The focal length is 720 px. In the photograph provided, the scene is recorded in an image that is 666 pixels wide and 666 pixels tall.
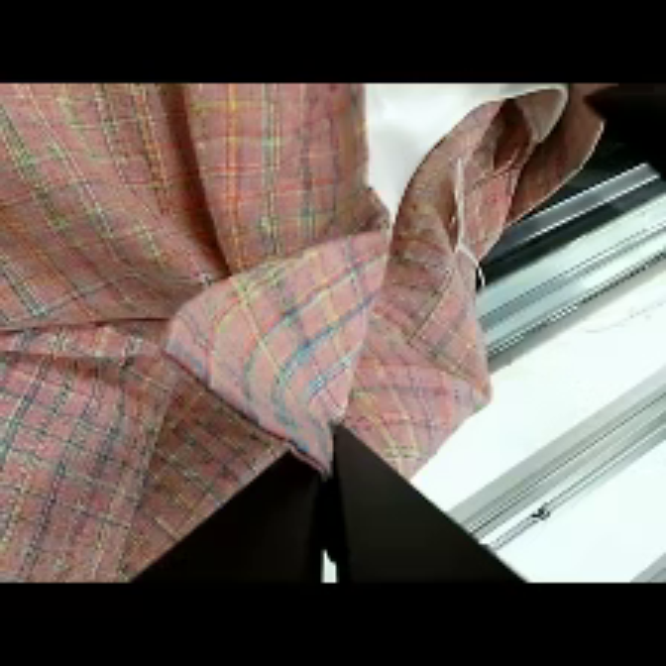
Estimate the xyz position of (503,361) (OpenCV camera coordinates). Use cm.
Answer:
(10.3, 0.9, 38.0)

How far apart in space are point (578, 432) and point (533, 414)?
0.035 m

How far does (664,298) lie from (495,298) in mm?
125

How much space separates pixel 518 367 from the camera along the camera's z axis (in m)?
0.384

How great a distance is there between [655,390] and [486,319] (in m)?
0.133

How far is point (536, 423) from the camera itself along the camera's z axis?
0.390m

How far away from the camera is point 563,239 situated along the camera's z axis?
39.1 cm

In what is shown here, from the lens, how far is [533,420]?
38.9 centimetres

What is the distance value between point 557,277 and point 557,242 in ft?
0.064

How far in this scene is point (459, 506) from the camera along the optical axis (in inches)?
14.79

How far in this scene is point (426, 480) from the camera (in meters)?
0.363

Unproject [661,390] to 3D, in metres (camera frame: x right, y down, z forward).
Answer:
(0.212, 0.028, 0.432)

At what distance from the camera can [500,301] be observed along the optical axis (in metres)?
0.379

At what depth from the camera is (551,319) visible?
0.392 metres

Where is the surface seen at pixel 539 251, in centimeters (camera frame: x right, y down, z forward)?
(12.4, -5.0, 38.6)

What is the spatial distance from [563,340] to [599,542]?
0.121m

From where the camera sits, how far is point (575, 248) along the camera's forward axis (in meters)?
0.394
